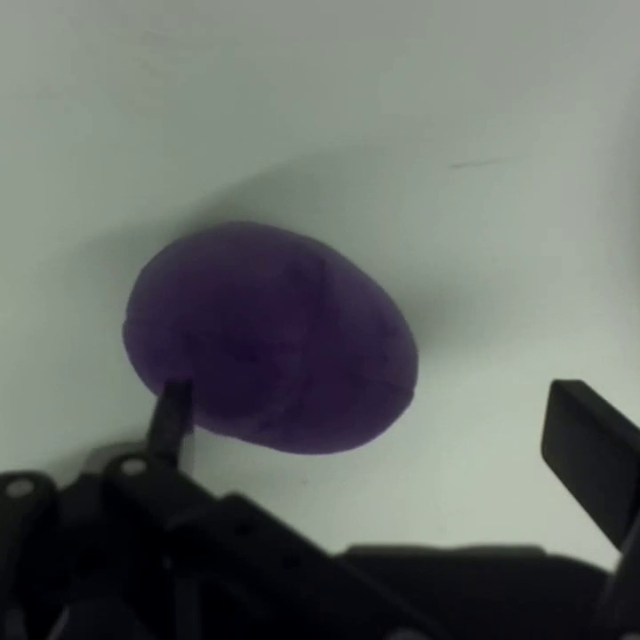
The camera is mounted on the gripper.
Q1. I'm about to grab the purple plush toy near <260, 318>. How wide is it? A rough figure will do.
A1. 0.06 meters

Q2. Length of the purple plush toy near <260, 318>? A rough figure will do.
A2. 0.08 meters

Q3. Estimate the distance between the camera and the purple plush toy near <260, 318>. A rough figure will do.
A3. 0.16 meters

